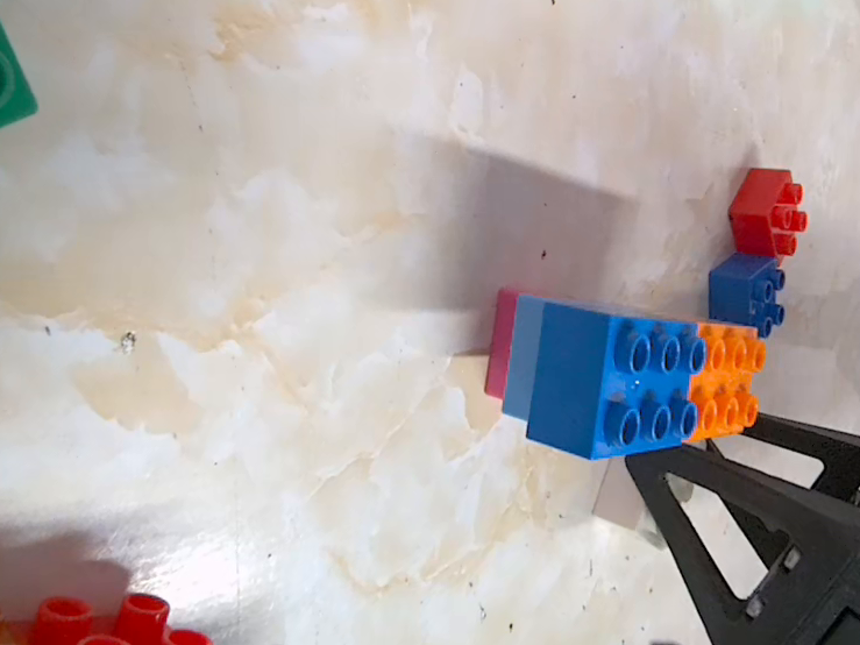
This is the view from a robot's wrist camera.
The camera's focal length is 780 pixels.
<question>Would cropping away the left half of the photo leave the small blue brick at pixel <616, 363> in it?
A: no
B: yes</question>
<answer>B</answer>
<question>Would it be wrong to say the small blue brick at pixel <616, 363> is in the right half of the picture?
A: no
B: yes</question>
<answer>A</answer>
